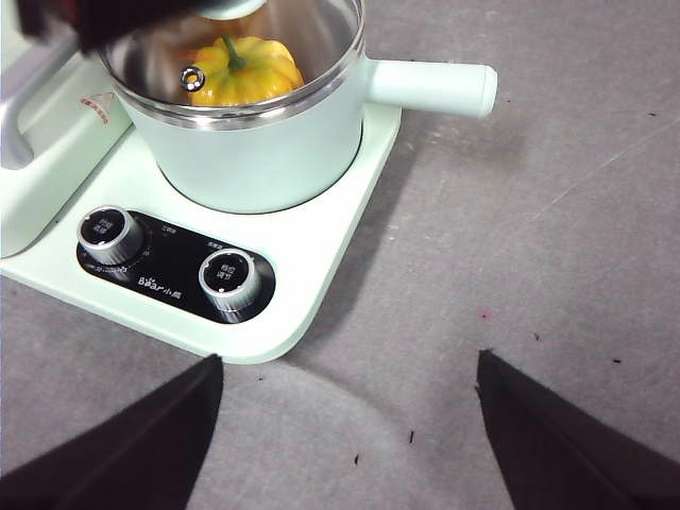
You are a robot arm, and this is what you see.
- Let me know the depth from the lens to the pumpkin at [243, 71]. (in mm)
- ~316 millimeters.
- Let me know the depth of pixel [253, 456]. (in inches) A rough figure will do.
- ~12 inches.
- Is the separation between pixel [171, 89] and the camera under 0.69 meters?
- Yes.
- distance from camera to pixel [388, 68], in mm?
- ~297 millimeters.
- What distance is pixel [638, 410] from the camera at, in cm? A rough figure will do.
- ~31 centimeters.
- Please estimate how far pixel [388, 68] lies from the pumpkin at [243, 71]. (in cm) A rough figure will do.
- ~10 centimeters.
